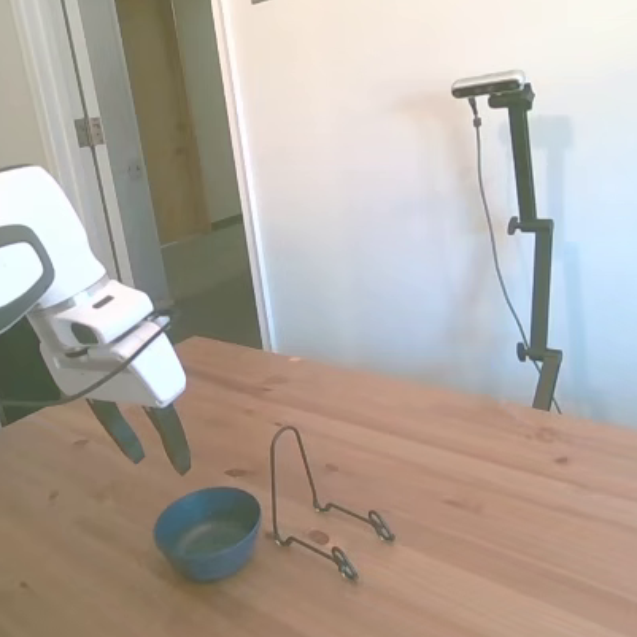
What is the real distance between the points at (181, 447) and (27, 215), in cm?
28.2
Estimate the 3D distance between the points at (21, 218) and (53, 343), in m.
0.128
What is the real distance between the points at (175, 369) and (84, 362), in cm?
11.6
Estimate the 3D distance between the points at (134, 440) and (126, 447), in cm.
1.2
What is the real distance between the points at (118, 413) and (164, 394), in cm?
14.8
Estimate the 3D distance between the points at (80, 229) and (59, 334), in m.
0.103
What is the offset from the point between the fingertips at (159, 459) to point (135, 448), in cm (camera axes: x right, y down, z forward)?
-3.2, -0.5, 2.4
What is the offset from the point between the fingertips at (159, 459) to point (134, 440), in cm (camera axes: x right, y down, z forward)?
-3.4, -1.5, 2.3
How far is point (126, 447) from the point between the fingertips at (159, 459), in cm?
4.5
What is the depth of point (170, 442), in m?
0.642
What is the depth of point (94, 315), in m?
0.579
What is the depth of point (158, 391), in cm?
58.1
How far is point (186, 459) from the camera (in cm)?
66.2
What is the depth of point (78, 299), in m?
0.592
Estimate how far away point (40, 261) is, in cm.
54.8
